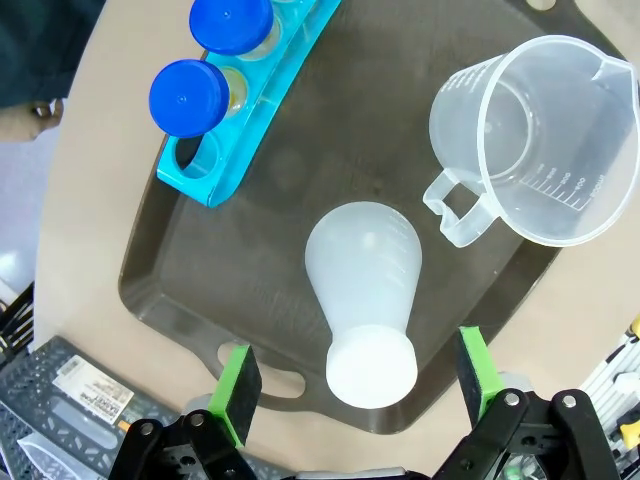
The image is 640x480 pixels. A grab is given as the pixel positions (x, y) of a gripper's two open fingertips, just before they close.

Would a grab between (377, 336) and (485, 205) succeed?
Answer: No

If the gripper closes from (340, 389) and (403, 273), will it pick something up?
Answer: Yes

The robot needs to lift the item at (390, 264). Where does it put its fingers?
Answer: [[324, 386], [417, 271]]

